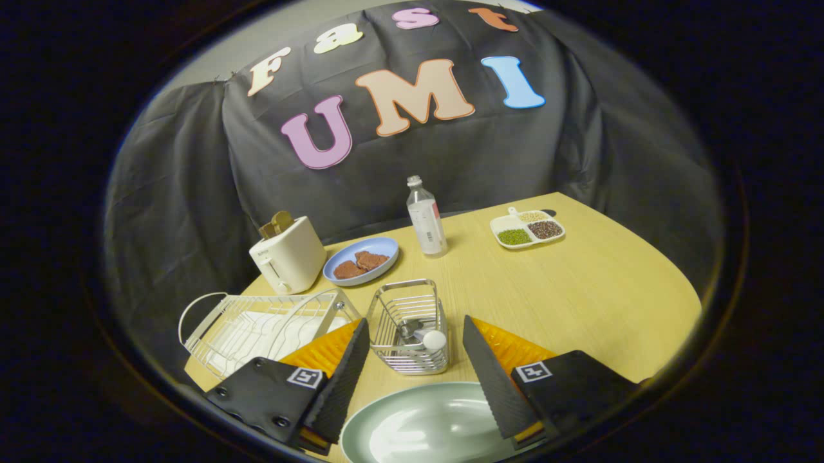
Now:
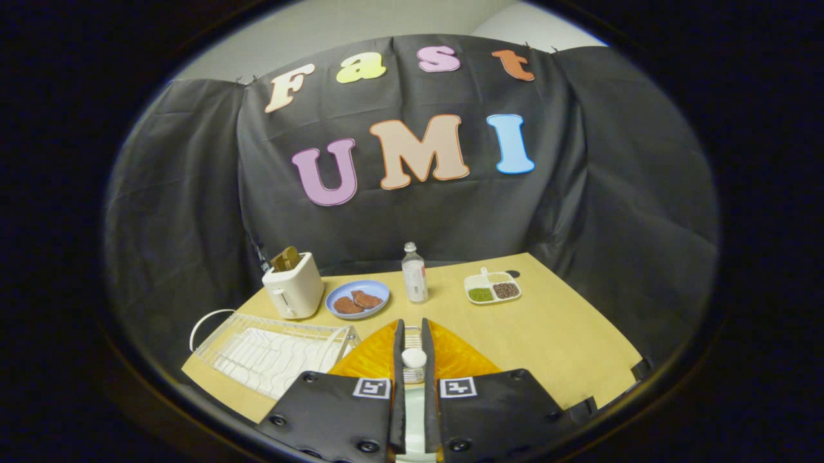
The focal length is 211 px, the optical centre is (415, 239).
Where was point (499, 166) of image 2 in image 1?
[507, 101]
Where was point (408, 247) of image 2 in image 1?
[411, 180]
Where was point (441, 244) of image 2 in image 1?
[457, 192]
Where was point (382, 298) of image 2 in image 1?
[390, 254]
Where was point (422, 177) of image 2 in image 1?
[422, 119]
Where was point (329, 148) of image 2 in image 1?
[317, 109]
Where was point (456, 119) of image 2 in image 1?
[447, 62]
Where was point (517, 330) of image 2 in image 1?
[572, 278]
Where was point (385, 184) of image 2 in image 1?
[381, 131]
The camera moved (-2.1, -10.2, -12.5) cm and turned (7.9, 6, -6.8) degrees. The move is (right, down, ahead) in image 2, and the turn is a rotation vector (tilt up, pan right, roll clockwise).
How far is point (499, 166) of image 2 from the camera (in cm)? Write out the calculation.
Match in image 1: (507, 101)
Lens distortion: too large to triangulate
Estimated depth ≈ 79.0 cm
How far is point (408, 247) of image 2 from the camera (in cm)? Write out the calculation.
Match in image 1: (411, 180)
Lens distortion: too large to triangulate
Estimated depth ≈ 56.2 cm
